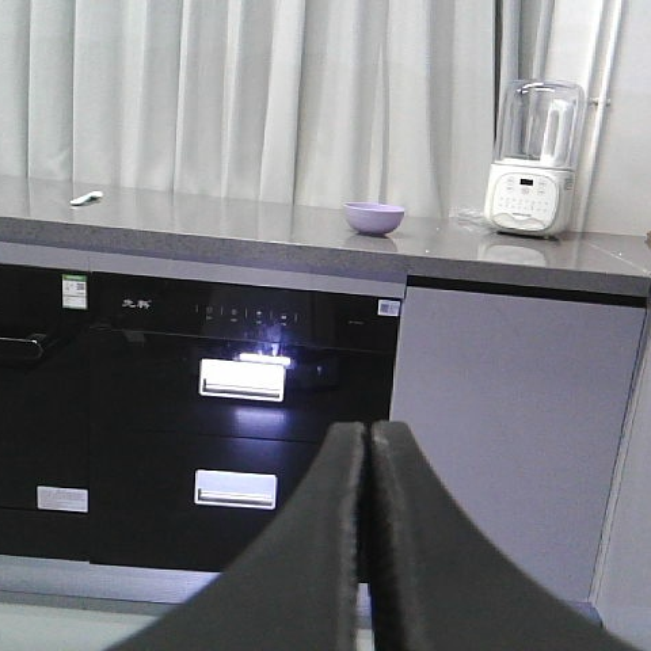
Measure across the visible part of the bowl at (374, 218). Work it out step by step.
True size ≈ 11.8 cm
Edges: (346, 218), (402, 218)
Apparent size = 402 - 346 = 56 px
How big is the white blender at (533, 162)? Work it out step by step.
True size ≈ 36.2 cm
Edges: (524, 233), (544, 80)
Apparent size = sqrt((544 - 524)^2 + (233 - 80)^2) = 154 px
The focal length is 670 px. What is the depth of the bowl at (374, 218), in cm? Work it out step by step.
Depth = focal length * true size / apparent size = 670 * 11.8 / 56 = 141.2 cm
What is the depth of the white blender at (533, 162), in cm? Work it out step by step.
Depth = focal length * true size / apparent size = 670 * 36.2 / 154 = 157.5 cm
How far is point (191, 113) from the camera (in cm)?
180.8
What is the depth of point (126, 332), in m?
1.300
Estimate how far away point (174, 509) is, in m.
1.345
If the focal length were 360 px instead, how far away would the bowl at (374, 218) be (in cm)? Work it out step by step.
Depth = focal length * true size / apparent size = 360 * 11.8 / 56 = 75.9 cm
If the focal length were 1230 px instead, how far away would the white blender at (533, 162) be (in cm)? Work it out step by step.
Depth = focal length * true size / apparent size = 1230 * 36.2 / 154 = 289.1 cm
